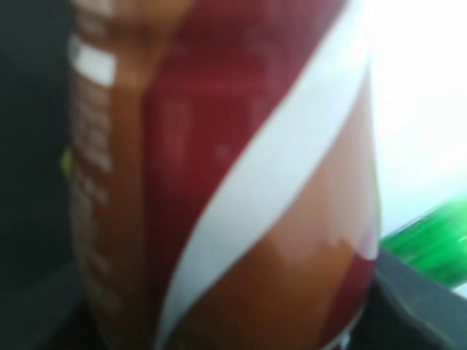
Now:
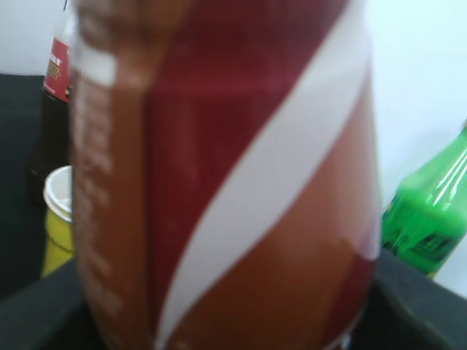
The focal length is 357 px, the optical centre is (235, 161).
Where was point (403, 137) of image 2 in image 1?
[435, 170]
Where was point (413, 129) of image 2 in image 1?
[448, 167]
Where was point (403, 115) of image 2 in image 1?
[446, 150]
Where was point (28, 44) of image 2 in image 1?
out of view
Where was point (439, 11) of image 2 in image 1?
out of view
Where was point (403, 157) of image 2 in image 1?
[425, 188]
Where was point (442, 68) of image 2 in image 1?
out of view
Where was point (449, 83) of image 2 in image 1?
out of view
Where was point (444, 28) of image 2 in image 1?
out of view
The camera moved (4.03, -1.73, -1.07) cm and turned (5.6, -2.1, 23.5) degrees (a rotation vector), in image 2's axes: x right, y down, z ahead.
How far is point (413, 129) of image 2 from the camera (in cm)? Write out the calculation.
In image 1: (448, 167)
Lens distortion: small
With the camera's turn undone = (448, 167) rotated by (-5.6, 2.1, -23.5) degrees = (456, 112)
Disparity in x = 456 - 413 = 43 px
Pixels from centre = 456 - 235 = 221 px
Depth = (focal length · move right - pixels from centre · move ahead) / disparity = (357 · 4.03 - 221 · (-1.07)) / 43 = (1438.71 - (-236.47)) / 43 = 1675.18 / 43 = 39.0 cm
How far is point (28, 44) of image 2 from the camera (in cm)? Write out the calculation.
In image 1: out of view, so can't triangulate
Depth ≈ 57.7 cm
